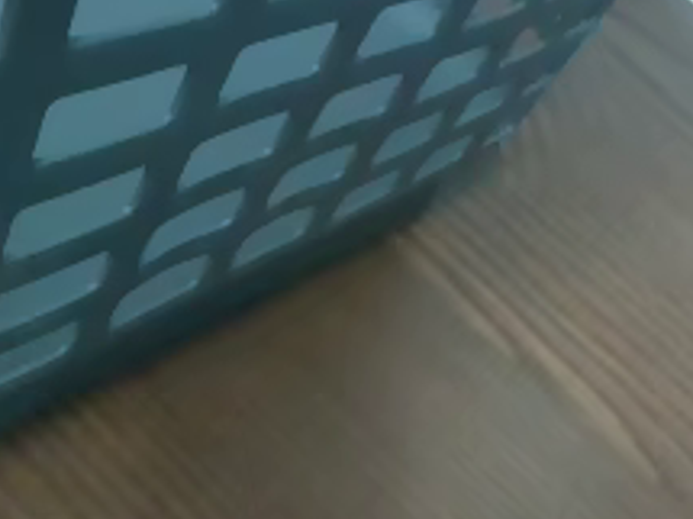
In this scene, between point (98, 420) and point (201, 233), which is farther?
point (98, 420)

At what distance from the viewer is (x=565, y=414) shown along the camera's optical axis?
327 mm

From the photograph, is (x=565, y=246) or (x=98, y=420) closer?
(x=98, y=420)

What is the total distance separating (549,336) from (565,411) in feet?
0.100

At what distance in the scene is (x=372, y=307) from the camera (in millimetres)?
329

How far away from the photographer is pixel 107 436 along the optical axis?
10.44 inches

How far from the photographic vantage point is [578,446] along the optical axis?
319 mm

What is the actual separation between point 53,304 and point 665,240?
11.20 inches

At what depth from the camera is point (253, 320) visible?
30.9cm

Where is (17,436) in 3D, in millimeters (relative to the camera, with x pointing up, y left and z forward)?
(-43, 78, 257)

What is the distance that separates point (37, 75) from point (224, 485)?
0.490ft

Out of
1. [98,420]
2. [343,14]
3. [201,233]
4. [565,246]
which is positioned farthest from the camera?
[565,246]

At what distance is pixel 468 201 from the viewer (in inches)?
15.24

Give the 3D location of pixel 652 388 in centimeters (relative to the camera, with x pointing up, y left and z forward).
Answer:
(-4.5, -10.6, 35.1)

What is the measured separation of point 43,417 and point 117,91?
0.117 meters

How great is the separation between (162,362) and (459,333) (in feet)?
0.322

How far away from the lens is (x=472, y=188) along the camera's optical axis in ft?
1.289

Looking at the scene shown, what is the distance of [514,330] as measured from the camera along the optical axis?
0.346m

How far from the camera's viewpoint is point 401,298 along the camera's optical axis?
1.108 feet

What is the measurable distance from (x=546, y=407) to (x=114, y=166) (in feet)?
0.632

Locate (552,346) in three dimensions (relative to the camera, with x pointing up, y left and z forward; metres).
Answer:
(-0.030, -0.070, 0.347)

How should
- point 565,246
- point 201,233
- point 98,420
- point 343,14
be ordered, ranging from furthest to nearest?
point 565,246, point 98,420, point 201,233, point 343,14
